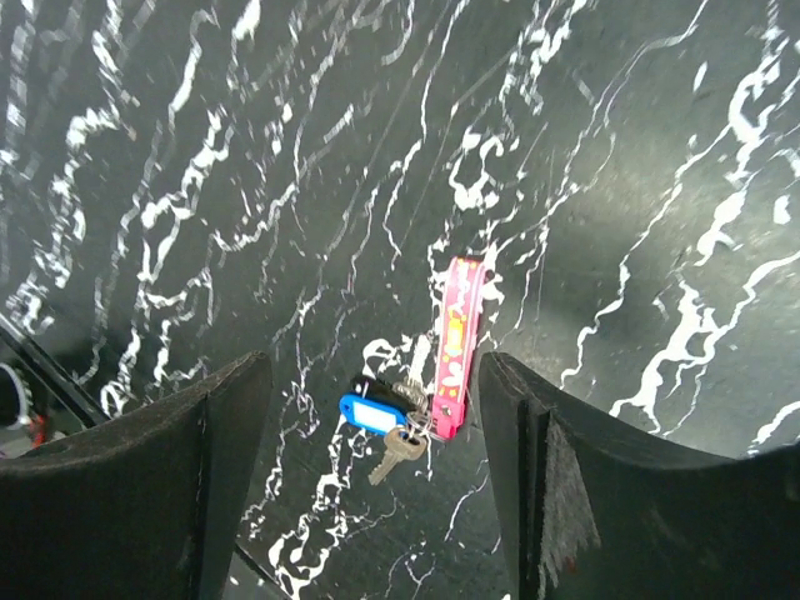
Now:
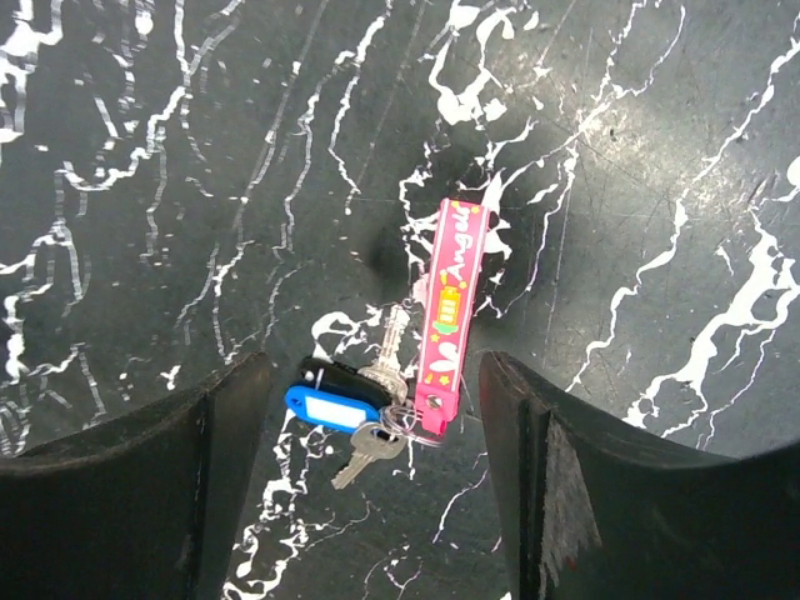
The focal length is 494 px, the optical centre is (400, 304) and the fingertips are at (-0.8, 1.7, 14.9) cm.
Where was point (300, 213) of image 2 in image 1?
[361, 267]
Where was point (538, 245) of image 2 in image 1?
[522, 294]
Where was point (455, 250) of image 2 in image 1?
[458, 292]
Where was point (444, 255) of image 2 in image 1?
[450, 296]
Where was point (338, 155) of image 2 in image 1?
[388, 229]
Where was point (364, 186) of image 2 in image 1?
[404, 250]
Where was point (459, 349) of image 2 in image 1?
[463, 368]
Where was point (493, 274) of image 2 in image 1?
[491, 314]
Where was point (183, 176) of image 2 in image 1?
[287, 242]
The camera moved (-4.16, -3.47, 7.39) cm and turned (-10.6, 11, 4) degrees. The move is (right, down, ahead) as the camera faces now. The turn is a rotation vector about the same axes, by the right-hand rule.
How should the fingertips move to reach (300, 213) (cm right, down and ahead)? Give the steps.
In image 1: (361, 267)
Lens distortion: small
Corrected for the turn = (361, 267) rotated by (10.6, -11, -4) degrees = (254, 176)
Disparity in x = 254 - 300 = -46 px
Pixels from centre = 254 - 400 = -146 px
Depth = (focal length * move right - pixels from centre * move ahead) / disparity = (494 * (-4.16) - (-146) * 7.39) / (-46) = (-2055.04 - (-1078.94)) / (-46) = -976.1 / (-46) = 21.2 cm
Right of the camera = (x - centre x) * depth / focal length = (300 - 400) * 21.2 / 494 = -4.3 cm
Down from the camera = (y - centre y) * depth / focal length = (213 - 304) * 21.2 / 494 = -3.9 cm
From the fingertips = (right, down, depth) - fingertips = (-4.3, -3.9, 21.2) - (-0.8, 1.7, 14.9) = (-3.5, -5.6, 6.3) cm
Between the fingers? no
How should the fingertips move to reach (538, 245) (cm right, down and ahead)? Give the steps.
In image 1: (522, 294)
Lens distortion: small
Corrected for the turn = (522, 294) rotated by (10.6, -11, -4) degrees = (422, 197)
Disparity in x = 422 - 538 = -116 px
Pixels from centre = 422 - 400 = 22 px
Depth = (focal length * move right - pixels from centre * move ahead) / disparity = (494 * (-4.16) - 22 * 7.39) / (-116) = (-2055.04 - 162.58) / (-116) = -2217.62 / (-116) = 19.1 cm
Right of the camera = (x - centre x) * depth / focal length = (538 - 400) * 19.1 / 494 = 5.3 cm
Down from the camera = (y - centre y) * depth / focal length = (245 - 304) * 19.1 / 494 = -2.3 cm
From the fingertips = (right, down, depth) - fingertips = (5.3, -2.3, 19.1) - (-0.8, 1.7, 14.9) = (6.1, -4.0, 4.2) cm
Between the fingers? no
